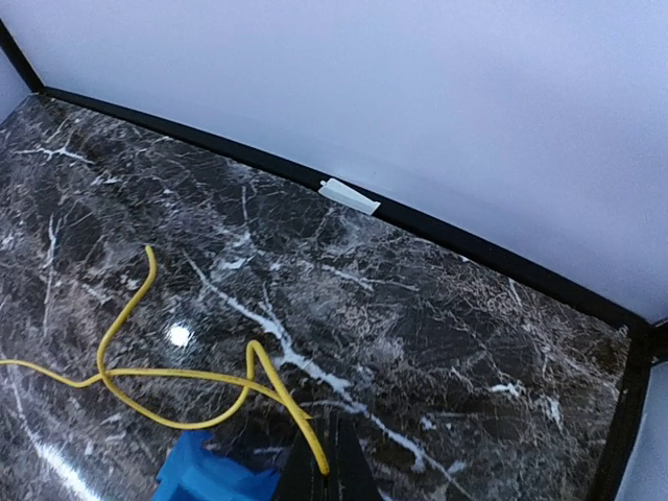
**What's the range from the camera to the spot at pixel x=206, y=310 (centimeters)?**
29.4 cm

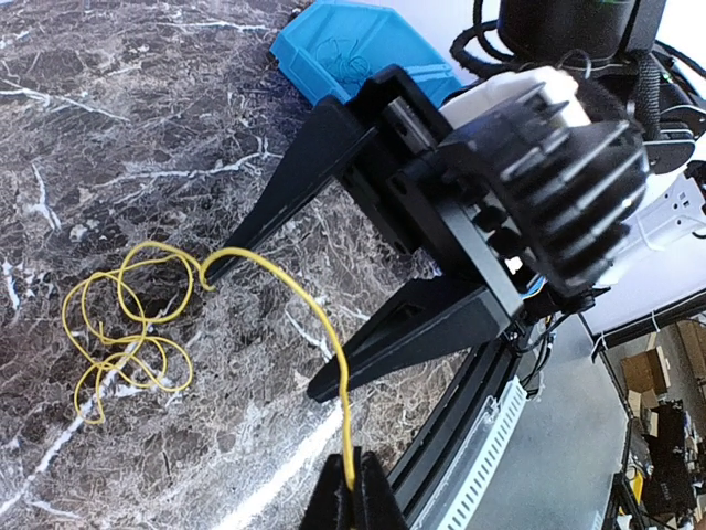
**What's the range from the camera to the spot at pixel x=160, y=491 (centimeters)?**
21.2 cm

